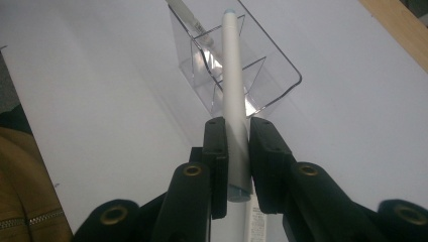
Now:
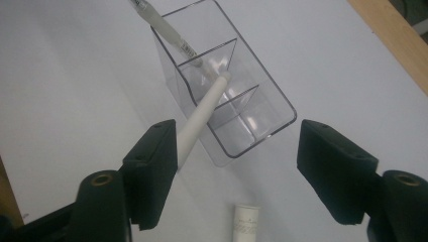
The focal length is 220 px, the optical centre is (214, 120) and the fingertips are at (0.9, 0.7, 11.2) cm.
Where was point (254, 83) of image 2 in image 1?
[262, 55]
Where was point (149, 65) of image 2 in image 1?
[163, 51]
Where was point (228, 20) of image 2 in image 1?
[237, 0]
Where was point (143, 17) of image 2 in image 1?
out of view
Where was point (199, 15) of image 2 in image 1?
out of view
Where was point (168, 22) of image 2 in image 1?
[182, 1]
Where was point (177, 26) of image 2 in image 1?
[190, 6]
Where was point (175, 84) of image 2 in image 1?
[189, 64]
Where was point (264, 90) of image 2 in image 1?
[271, 61]
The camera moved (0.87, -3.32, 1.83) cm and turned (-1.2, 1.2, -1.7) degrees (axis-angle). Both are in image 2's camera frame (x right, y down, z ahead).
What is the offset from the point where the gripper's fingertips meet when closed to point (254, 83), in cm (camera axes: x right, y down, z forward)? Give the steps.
Same point in image 1: (262, 55)
Lens distortion: small
Without the rotation = (262, 55) rotated by (1.2, -1.2, 1.7) degrees = (259, 52)
Parallax in y = 52 - 83 = -31 px
Pixels from centre = 52 - 120 = -68 px
Depth = (focal length · move down - pixels from centre · move ahead) / parallax = (220 · (-3.32) - (-68) · 1.83) / (-31) = (-730.4 - (-124.44)) / (-31) = -605.96 / (-31) = 19.5 cm
Right of the camera = (x - centre x) · depth / focal length = (254 - 214) · 19.5 / 220 = 3.5 cm
Down from the camera = (y - centre y) · depth / focal length = (83 - 120) · 19.5 / 220 = -3.3 cm
From the fingertips = (right, down, depth) - fingertips = (3.5, -3.3, 19.5) - (0.9, 0.7, 11.2) = (2.6, -4.0, 8.3) cm
Between the fingers? no
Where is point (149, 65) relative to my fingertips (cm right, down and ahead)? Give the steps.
Same point in image 1: (163, 51)
Lens distortion: small
Without the rotation = (163, 51) rotated by (1.2, -1.2, 1.7) degrees = (160, 44)
Parallax in y = 44 - 65 = -21 px
Pixels from centre = 44 - 120 = -76 px
Depth = (focal length · move down - pixels from centre · move ahead) / parallax = (220 · (-3.32) - (-76) · 1.83) / (-21) = (-730.4 - (-139.08)) / (-21) = -591.32 / (-21) = 28.2 cm
Right of the camera ≈ -8.2 cm
Down from the camera ≈ -7.2 cm
From the fingertips = (right, down, depth) - fingertips = (-8.2, -7.2, 28.2) - (0.9, 0.7, 11.2) = (-9.1, -7.9, 17.0) cm
Between the fingers? no
